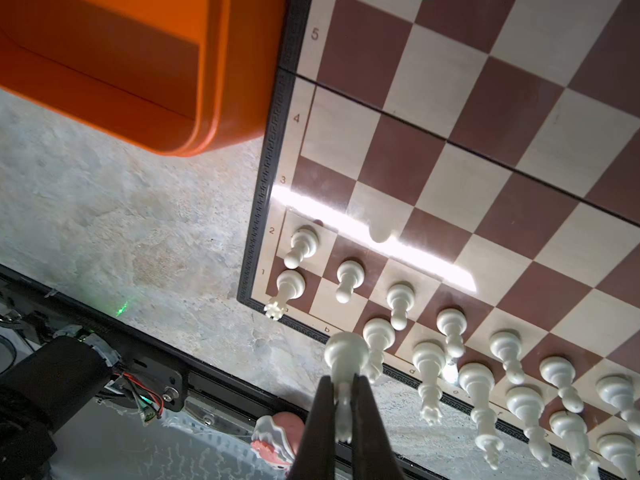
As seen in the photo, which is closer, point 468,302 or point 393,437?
point 468,302

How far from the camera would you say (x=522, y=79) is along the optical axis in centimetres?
9.7

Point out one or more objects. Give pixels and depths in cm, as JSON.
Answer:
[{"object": "brown-and-cream chessboard", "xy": [530, 166], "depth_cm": 10.8}, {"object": "board", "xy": [530, 124], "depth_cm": 10.2}, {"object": "glossy white plastic chessman", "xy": [346, 353], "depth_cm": 9.7}, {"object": "orange tray", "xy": [114, 62], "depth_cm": 16.1}, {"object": "counter", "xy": [114, 228], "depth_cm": 22.6}]

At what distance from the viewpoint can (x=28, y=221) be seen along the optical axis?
0.254 metres

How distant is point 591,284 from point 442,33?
127 millimetres

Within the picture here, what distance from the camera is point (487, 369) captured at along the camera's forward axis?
0.506 ft

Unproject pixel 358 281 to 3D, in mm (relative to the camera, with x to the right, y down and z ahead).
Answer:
(23, 22, 153)

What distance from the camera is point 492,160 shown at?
0.366ft

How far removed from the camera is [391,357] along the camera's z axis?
0.582 feet

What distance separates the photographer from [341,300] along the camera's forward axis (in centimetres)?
14.0

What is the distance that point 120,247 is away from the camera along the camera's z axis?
0.767ft

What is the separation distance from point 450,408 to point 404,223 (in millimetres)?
155

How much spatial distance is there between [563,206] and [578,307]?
53 millimetres

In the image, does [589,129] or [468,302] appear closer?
[589,129]

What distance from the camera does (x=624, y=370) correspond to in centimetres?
13.1

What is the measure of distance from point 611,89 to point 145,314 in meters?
0.337

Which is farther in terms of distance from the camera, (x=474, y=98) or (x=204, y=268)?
(x=204, y=268)

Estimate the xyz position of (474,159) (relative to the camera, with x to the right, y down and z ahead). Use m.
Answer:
(0.069, -0.033, 0.114)
